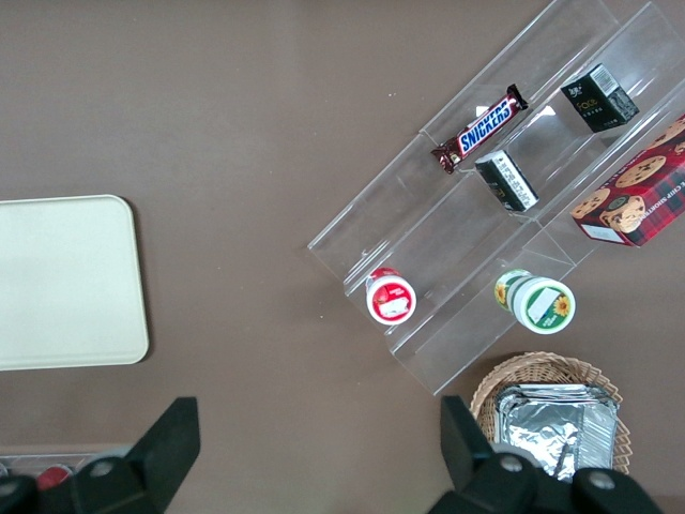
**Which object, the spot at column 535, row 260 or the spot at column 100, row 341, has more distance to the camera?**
the spot at column 100, row 341

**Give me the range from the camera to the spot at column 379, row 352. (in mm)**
around 648 mm

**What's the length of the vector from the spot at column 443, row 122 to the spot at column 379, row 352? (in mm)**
around 349 mm

